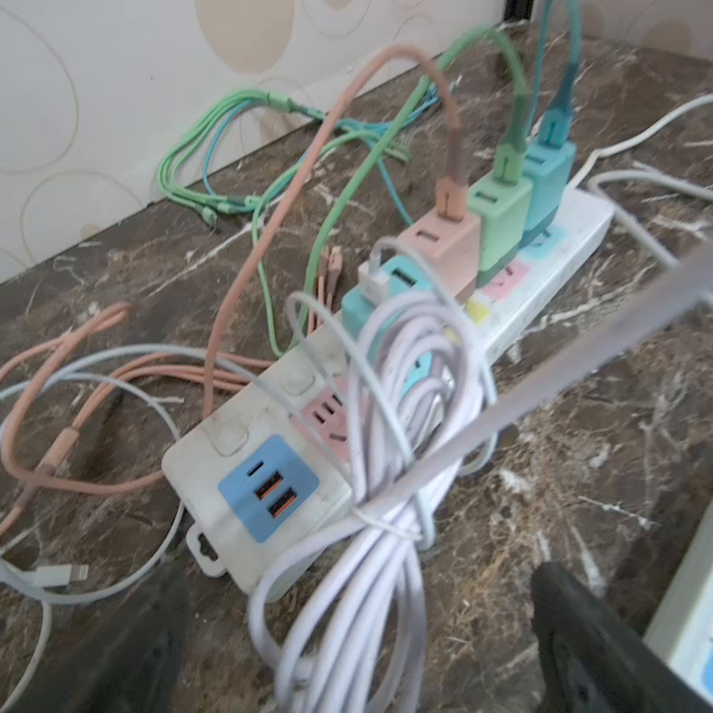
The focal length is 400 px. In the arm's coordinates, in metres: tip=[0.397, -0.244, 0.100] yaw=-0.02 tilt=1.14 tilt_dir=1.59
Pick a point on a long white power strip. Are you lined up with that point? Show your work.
Long white power strip: at (239, 494)
Going straight down, the gripper lands at: (357, 588)
Error right in the picture ≈ -0.056 m
Error up in the picture ≈ 0.046 m
Picture right, in the arm's axes = (cos(yaw), sin(yaw)) = (cos(-0.02), sin(-0.02)) = (1.000, -0.020)
Picture up, in the arm's axes = (-sin(yaw), cos(yaw)) = (0.020, 1.000)
Move = error right * picture right + error up * picture up = -0.056 * (1.000, -0.020) + 0.046 * (0.020, 1.000) = (-0.055, 0.047) m
New position = tip + move = (0.397, -0.244) + (-0.055, 0.047) = (0.342, -0.197) m
Distance to move = sqrt((-0.055)^2 + 0.047^2) = 0.072 m
Lined up (within 0.02 m)? 0.072 >= 0.02, so no
